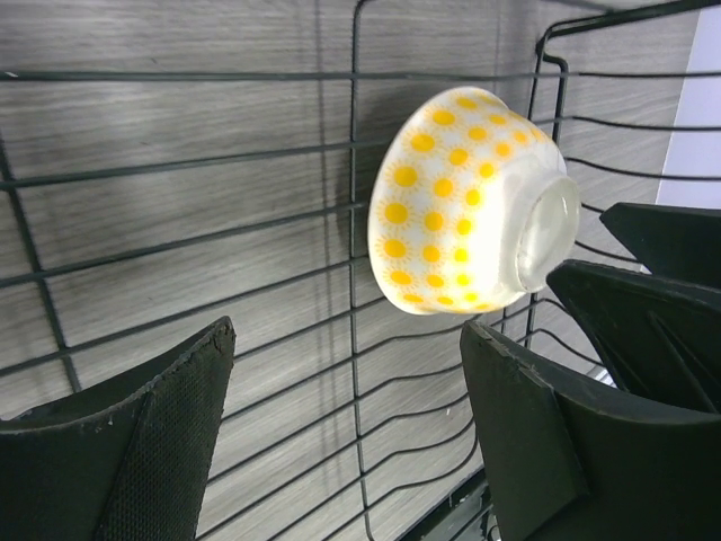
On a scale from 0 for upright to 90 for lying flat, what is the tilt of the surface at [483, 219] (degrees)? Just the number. 55
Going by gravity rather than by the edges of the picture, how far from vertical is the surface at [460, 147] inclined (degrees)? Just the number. 29
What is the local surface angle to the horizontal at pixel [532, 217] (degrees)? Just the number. 4
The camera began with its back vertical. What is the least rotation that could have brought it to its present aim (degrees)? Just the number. 46
